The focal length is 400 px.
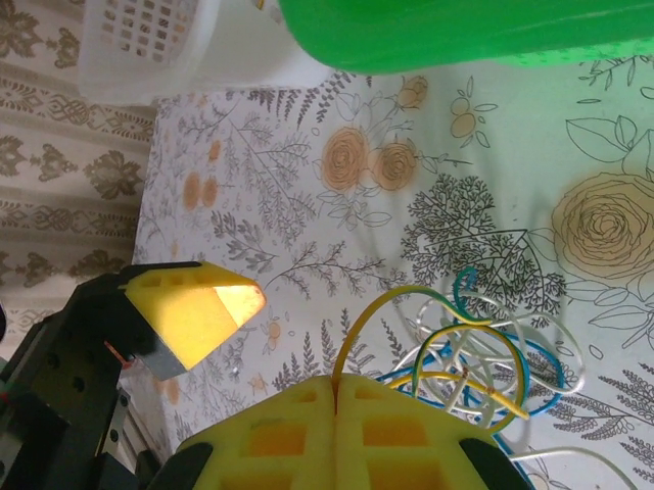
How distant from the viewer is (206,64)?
0.177m

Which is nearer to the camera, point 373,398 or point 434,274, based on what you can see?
point 373,398

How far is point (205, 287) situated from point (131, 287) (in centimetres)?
3.4

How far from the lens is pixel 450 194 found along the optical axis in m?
0.193

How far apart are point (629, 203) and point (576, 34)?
3.71 inches

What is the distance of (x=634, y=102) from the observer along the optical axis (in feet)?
0.464

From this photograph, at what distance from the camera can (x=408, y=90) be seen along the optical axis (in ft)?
0.707

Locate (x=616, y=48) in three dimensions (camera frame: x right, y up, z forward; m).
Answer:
(0.097, 0.067, 0.134)

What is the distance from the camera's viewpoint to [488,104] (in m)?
0.181

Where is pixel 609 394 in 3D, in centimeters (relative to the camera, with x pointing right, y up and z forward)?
(9.9, -5.3, 14.0)

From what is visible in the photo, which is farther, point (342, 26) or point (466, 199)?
point (466, 199)

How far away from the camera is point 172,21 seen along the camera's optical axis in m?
0.368

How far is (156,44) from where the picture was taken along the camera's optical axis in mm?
369

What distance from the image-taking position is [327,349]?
0.804ft

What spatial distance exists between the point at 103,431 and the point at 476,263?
0.176 m

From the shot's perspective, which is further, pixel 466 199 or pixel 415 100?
pixel 415 100

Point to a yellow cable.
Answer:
[399,291]

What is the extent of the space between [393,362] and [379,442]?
14.3 cm
